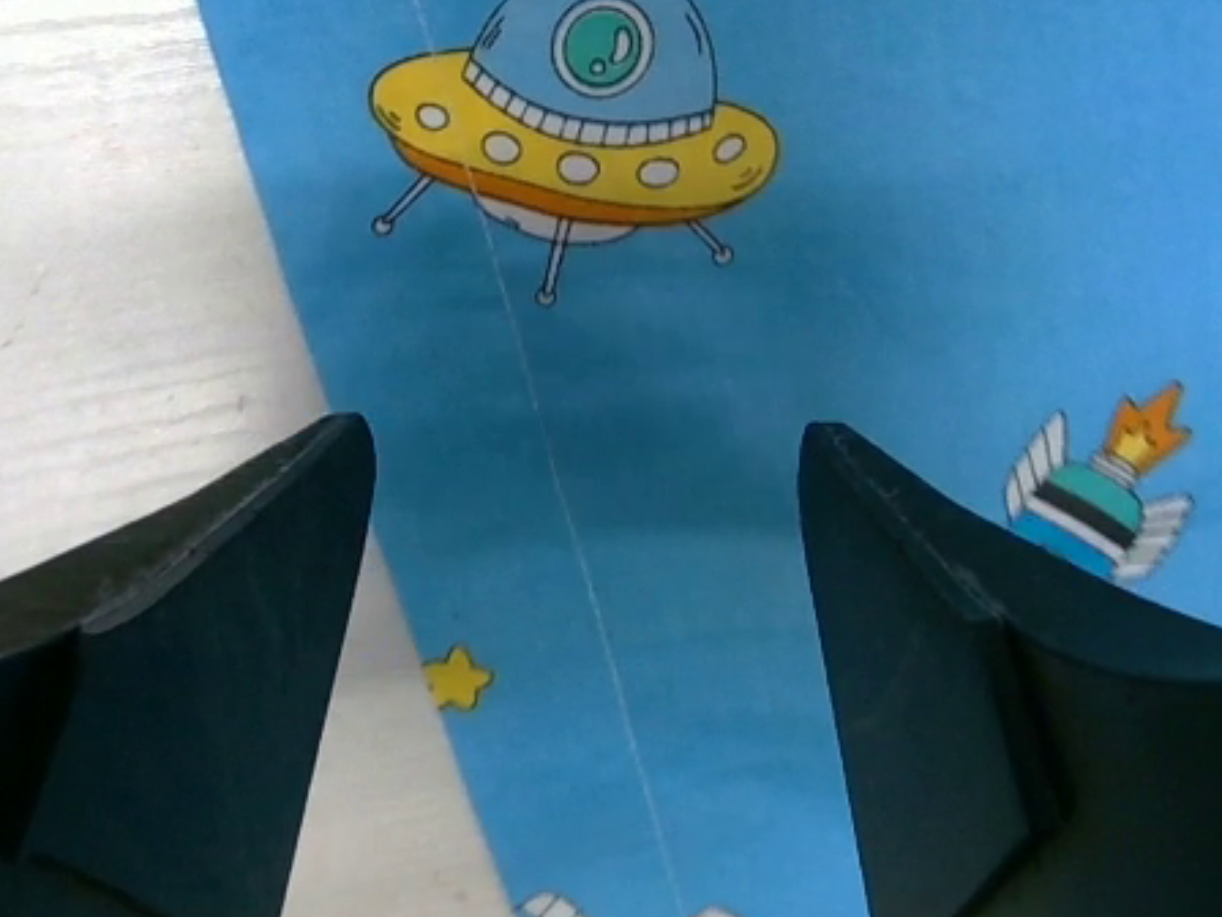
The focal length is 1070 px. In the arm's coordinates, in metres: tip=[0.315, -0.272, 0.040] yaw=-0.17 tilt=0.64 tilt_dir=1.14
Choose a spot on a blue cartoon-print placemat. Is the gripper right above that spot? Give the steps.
Blue cartoon-print placemat: at (966, 55)
Spot straight below the gripper: (571, 403)
Offset right in the image ≈ 0.058 m
Offset up in the image ≈ 0.053 m
Image right, in the arm's axes = (cos(yaw), sin(yaw)) = (cos(-0.17), sin(-0.17)) = (0.986, -0.169)
Image up, in the arm's axes = (-sin(yaw), cos(yaw)) = (0.169, 0.986)
Move = offset right · image right + offset up · image up = 0.058 · (0.986, -0.169) + 0.053 · (0.169, 0.986) = (0.066, 0.042) m
Target = tip + move = (0.315, -0.272) + (0.066, 0.042) = (0.381, -0.230) m
Distance to move = √(0.066² + 0.042²) = 0.078 m
Lined up (within 0.02 m)? 0.078 ≥ 0.02, so no
